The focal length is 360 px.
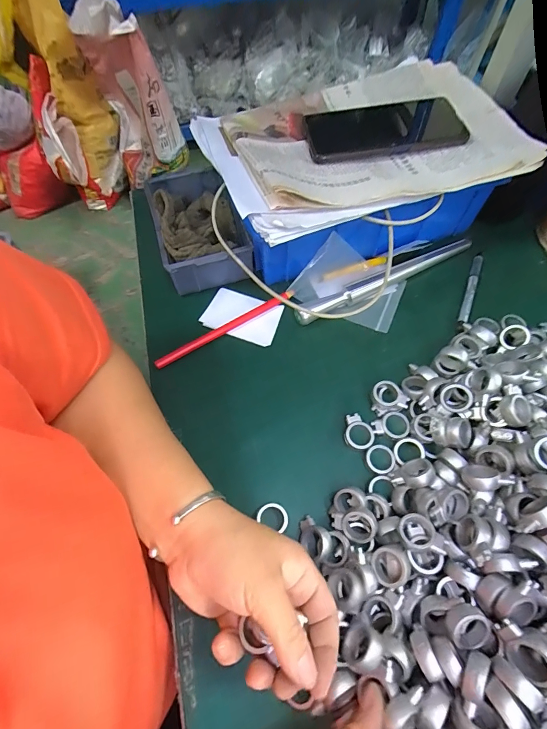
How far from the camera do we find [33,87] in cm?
178.6

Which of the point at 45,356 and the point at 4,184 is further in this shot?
the point at 4,184

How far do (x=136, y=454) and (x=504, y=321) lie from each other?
380mm

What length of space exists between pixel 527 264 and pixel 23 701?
0.564m

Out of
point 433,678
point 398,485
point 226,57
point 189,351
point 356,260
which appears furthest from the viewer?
point 226,57

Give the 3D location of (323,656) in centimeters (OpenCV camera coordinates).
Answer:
(2.9, 17.2, 21.1)

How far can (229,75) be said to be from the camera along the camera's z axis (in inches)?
64.52

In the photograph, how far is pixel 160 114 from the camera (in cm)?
139.4

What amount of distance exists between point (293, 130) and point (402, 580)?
1.434ft

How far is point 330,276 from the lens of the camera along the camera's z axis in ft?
1.367

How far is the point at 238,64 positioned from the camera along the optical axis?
1580 millimetres

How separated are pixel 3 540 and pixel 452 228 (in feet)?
1.617

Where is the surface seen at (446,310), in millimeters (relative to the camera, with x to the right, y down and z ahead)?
(194, -60, 403)

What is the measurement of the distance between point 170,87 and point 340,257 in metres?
1.820

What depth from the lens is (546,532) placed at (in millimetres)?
236

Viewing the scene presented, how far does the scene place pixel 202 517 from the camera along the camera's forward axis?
0.737 ft

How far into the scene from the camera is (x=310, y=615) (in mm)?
225

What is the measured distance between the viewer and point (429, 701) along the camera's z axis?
0.215 meters

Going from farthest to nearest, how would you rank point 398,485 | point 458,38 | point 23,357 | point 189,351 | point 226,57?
1. point 226,57
2. point 458,38
3. point 189,351
4. point 398,485
5. point 23,357

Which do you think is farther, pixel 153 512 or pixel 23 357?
pixel 153 512

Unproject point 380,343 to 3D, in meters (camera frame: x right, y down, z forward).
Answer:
(0.115, -0.023, 0.384)

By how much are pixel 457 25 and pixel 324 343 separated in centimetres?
160.7

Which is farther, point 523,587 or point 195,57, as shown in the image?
point 195,57
